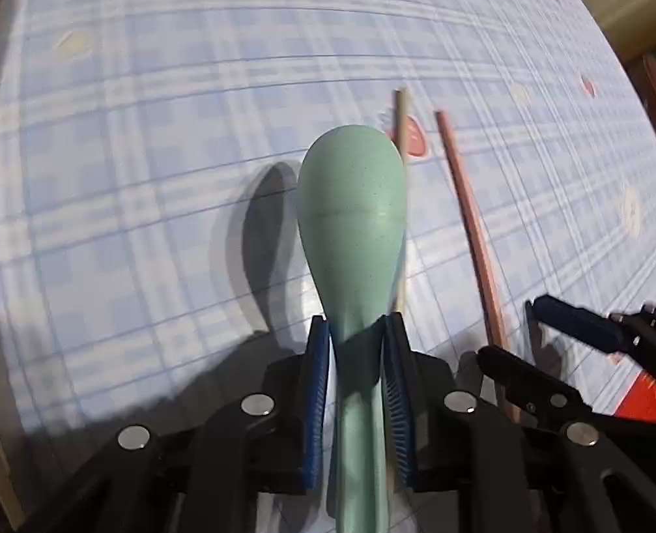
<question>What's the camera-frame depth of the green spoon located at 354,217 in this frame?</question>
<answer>0.118 m.</answer>
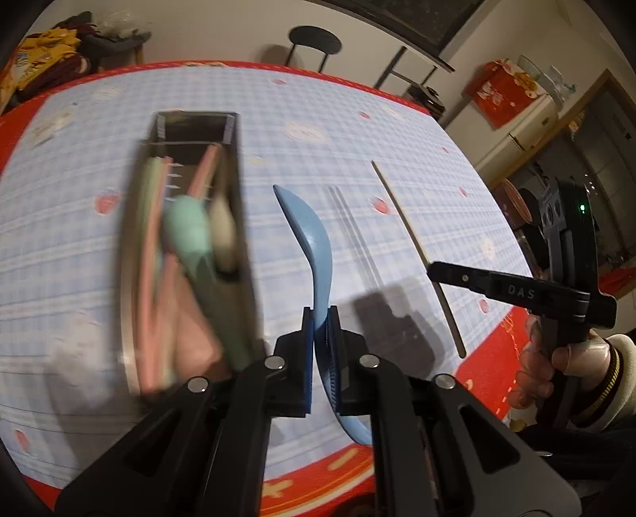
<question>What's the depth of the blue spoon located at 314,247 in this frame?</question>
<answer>0.111 m.</answer>
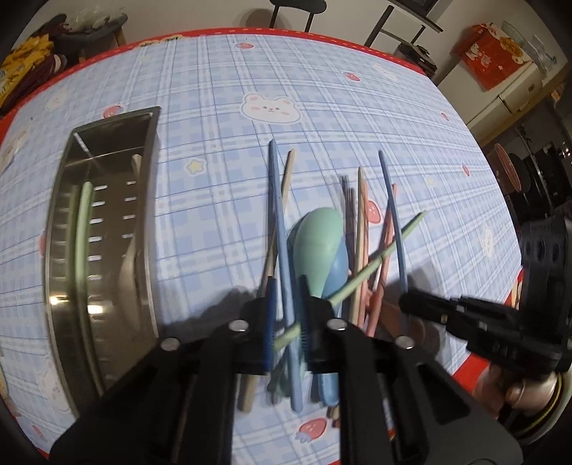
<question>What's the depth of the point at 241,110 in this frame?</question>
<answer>0.205 m.</answer>
